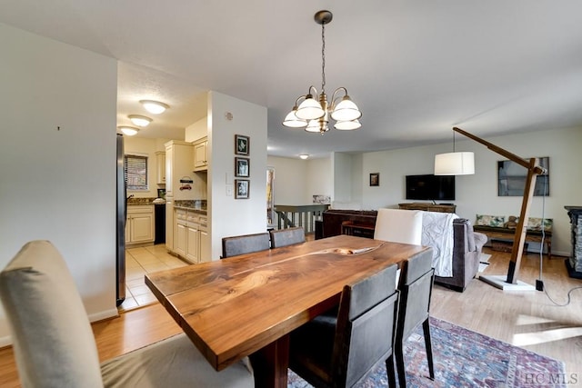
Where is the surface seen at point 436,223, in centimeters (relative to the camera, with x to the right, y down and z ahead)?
(173, 34, 291)

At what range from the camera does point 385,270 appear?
1072 mm

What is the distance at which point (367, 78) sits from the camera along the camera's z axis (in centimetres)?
268

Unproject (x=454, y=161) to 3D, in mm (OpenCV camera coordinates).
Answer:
(2467, -495, 3723)

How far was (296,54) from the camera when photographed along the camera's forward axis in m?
2.21

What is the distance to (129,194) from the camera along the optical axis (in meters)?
5.28

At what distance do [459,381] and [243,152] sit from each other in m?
2.95

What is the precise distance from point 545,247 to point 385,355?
17.8ft

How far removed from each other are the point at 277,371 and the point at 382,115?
386 cm

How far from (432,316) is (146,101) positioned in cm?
415

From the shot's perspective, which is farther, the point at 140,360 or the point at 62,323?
the point at 140,360

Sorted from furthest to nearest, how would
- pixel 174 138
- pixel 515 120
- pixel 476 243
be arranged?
pixel 174 138 → pixel 515 120 → pixel 476 243

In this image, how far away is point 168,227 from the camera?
4695 mm

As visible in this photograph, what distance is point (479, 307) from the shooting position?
8.23ft

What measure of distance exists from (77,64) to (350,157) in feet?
22.6

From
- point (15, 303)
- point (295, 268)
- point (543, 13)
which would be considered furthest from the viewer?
point (543, 13)

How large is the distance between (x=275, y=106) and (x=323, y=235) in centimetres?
228

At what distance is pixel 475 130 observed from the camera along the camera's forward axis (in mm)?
4762

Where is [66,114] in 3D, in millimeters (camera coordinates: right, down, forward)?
(-1914, -676, 2104)

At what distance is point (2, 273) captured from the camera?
0.57m

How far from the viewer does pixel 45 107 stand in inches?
79.6

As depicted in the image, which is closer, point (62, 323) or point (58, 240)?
point (62, 323)

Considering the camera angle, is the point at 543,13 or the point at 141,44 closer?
the point at 543,13
